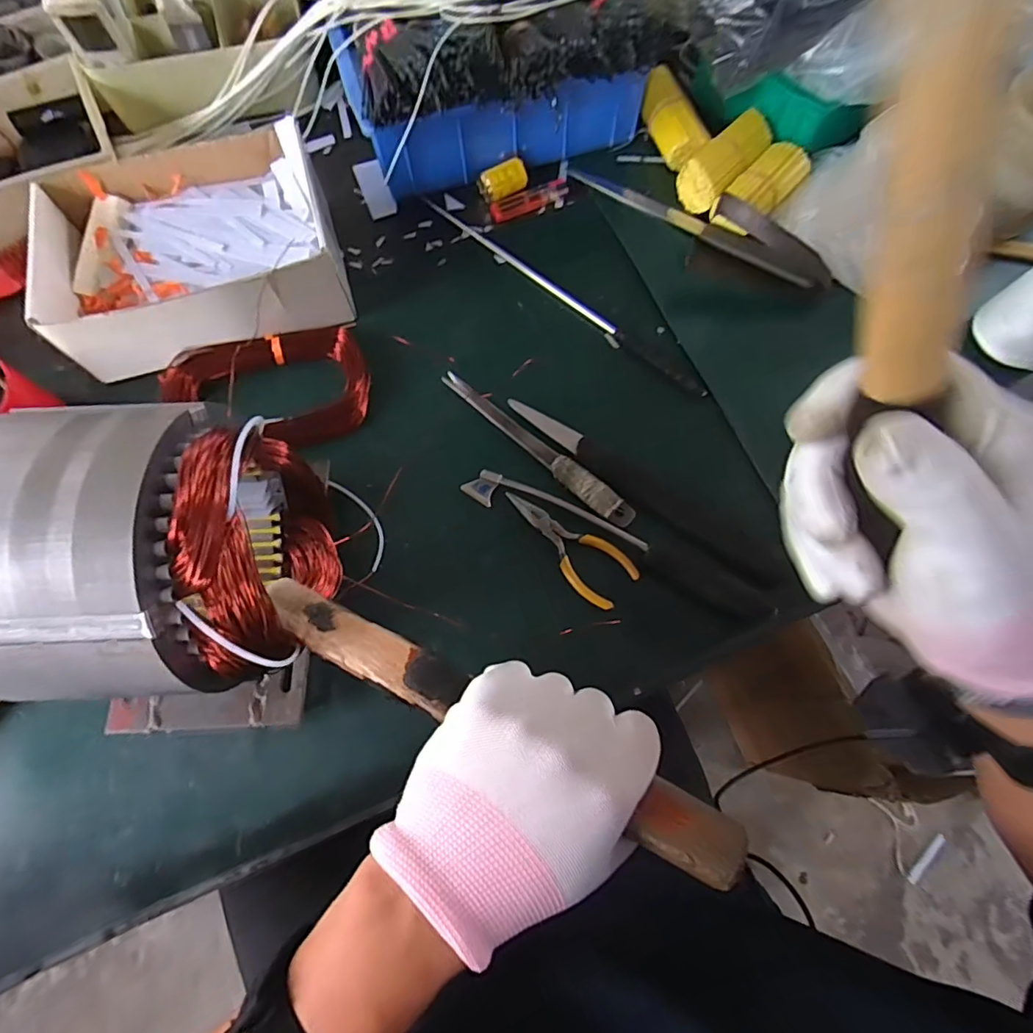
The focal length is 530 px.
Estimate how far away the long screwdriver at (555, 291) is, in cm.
50.6
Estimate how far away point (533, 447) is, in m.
0.443
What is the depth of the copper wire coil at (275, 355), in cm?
46.6
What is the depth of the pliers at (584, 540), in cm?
42.3
